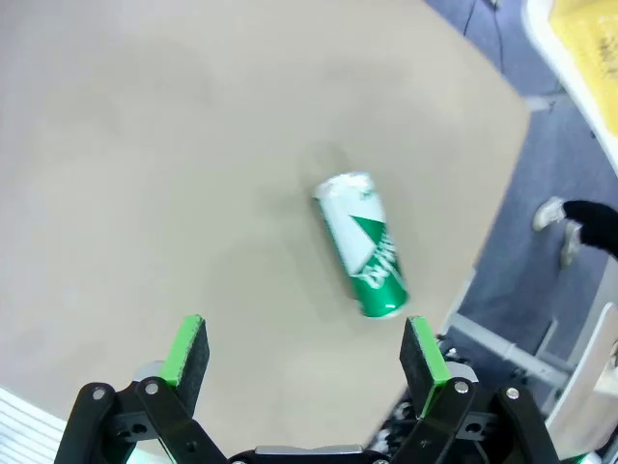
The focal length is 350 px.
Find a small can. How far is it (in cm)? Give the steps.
Position in the image: (351, 205)
Opposite edges: (337, 175), (395, 314)
Size in the image = sqrt((395 - 337)^2 + (314 - 175)^2) = 151 px
True size ≈ 14.1 cm
Distance = focal length * true size / size in the image = 350 * 14.1 / 151 = 32.7 cm
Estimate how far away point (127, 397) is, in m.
0.085
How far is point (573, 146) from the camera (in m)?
1.654
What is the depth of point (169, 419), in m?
0.076
